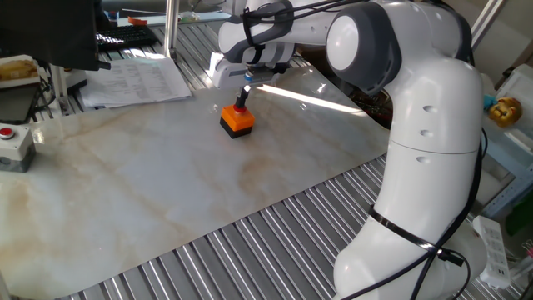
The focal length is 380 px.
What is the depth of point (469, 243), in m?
0.554
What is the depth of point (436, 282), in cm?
51.4
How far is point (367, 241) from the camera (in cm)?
51.5
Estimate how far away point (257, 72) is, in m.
1.028
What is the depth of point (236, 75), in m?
0.991
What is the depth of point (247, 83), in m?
1.035
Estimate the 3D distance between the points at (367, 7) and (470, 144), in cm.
21.2
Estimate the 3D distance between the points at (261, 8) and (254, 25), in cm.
16.6
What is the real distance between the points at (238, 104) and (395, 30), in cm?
67.1
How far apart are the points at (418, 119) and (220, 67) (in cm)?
60.8
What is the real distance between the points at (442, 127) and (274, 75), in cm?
67.5
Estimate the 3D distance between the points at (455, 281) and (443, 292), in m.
0.024
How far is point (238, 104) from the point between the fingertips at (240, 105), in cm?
1.6
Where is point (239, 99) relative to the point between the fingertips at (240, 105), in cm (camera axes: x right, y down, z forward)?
-0.1, -1.4, -2.6
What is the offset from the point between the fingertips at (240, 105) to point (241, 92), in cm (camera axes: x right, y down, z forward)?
0.6, -3.1, -5.2
